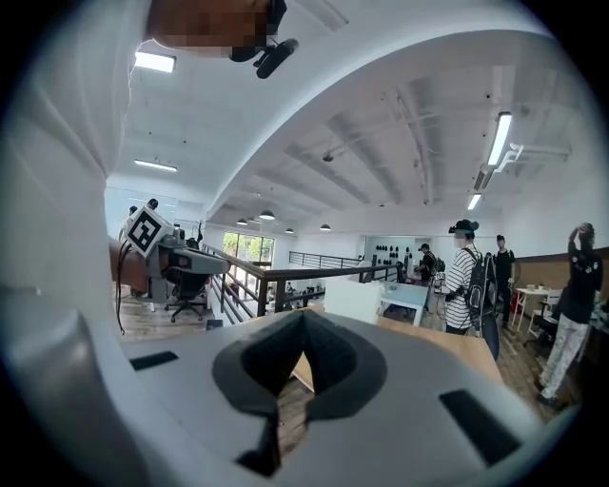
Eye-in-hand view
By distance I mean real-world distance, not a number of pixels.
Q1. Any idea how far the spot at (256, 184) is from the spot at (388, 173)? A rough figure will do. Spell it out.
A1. four hundred sixty-nine centimetres

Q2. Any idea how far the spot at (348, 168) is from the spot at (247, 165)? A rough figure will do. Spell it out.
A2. three hundred forty-one centimetres

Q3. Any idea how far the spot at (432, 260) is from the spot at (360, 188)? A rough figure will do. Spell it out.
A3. three hundred seventy centimetres

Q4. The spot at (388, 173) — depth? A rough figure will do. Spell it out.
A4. three hundred seventy-two centimetres

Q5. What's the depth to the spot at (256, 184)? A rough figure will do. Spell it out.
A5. five hundred twenty-nine centimetres

